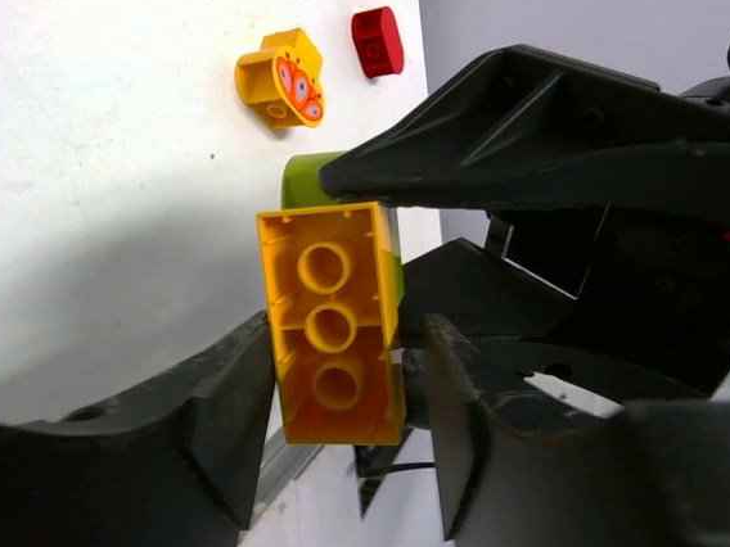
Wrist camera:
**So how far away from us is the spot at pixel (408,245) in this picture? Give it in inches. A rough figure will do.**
~24 inches

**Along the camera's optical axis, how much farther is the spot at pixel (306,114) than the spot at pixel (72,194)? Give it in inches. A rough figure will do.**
~5 inches

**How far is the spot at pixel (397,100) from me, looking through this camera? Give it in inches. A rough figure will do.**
~22 inches

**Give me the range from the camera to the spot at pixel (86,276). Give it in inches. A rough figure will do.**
~9 inches

